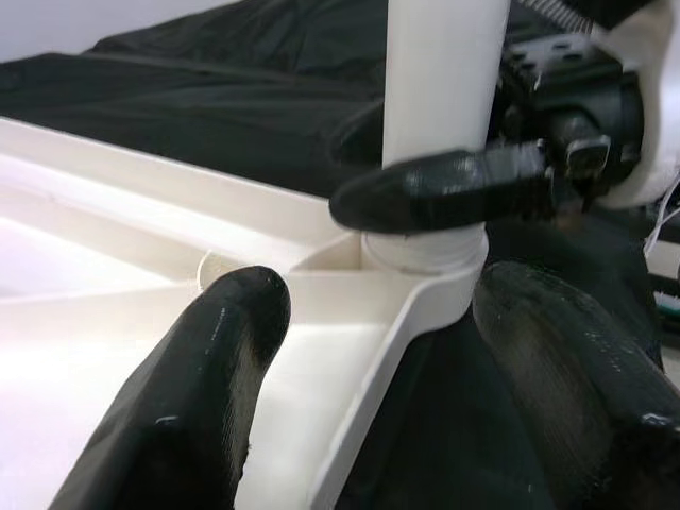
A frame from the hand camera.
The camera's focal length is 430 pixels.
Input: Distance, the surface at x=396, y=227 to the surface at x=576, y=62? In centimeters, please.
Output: I'd say 7.9 centimeters.
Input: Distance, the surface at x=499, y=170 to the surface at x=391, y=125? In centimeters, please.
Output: I'd say 4.2 centimeters.
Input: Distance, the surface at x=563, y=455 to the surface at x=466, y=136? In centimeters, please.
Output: I'd say 10.8 centimeters.
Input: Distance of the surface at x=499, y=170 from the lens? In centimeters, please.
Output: Roughly 13.9 centimeters.
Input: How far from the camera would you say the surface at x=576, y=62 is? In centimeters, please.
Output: I'd say 13.8 centimeters.
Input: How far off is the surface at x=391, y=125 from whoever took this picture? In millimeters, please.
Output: Roughly 157 millimeters from the viewpoint.
